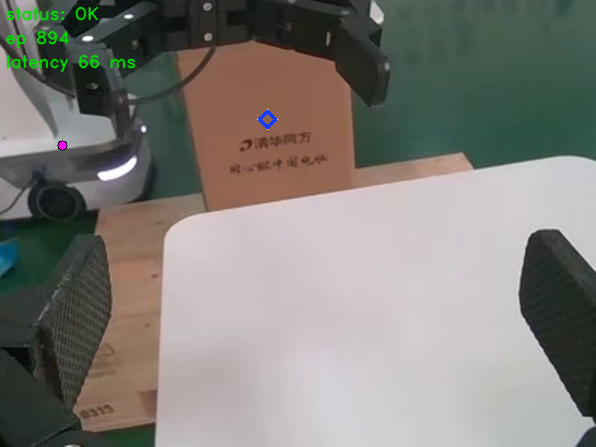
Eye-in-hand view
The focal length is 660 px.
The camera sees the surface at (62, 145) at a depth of 168.4cm.
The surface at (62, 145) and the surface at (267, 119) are 67.9cm apart.
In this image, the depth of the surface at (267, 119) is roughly 128.7cm.
